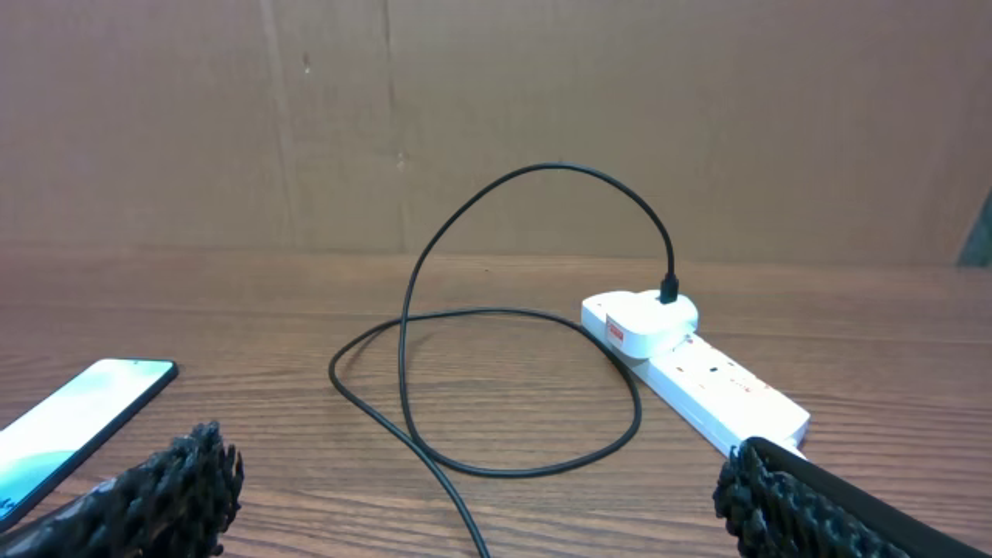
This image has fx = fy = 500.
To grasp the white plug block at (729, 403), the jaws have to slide right.
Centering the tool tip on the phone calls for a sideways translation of 30.4cm left.
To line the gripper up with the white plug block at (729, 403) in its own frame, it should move 15.9cm right and 14.7cm down.
